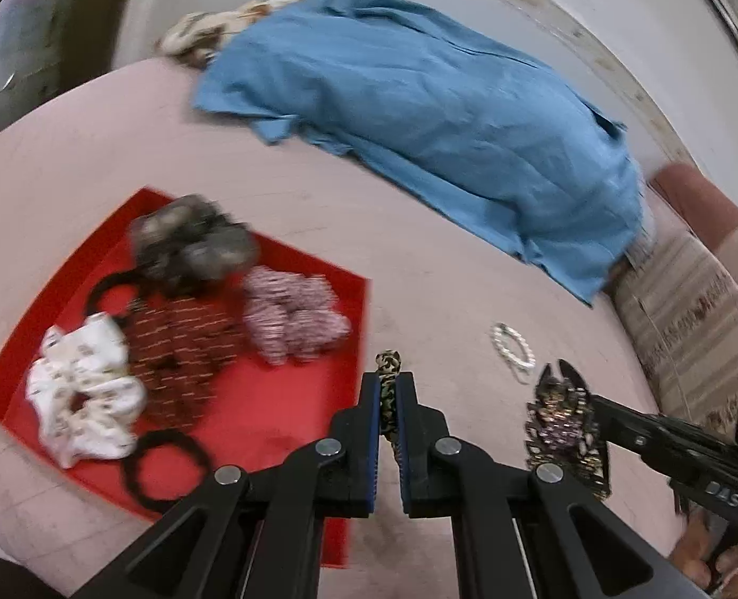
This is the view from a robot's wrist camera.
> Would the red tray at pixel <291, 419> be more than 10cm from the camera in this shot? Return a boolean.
true
